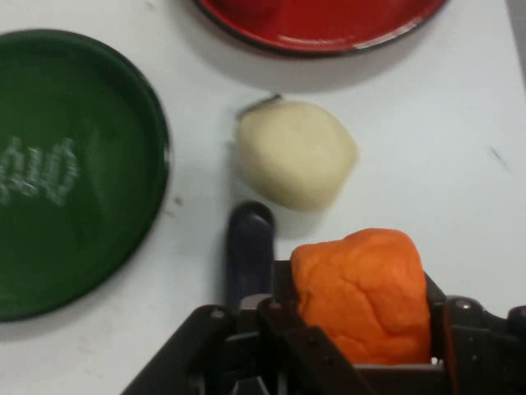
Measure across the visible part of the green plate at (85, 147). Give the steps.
Actual size ≈ 19.3 cm
Edge pixels: (84, 37), (84, 293)
Size in pixels = 293 - 37 = 256 px
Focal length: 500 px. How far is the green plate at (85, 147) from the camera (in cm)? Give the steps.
Distance from the camera = focal length · actual size / size in pixels = 500 · 19.3 / 256 = 37.7 cm
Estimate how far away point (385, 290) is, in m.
0.147
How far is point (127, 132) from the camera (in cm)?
38.6
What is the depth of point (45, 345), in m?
0.355
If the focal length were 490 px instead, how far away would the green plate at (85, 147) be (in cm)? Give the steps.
Distance from the camera = focal length · actual size / size in pixels = 490 · 19.3 / 256 = 36.9 cm
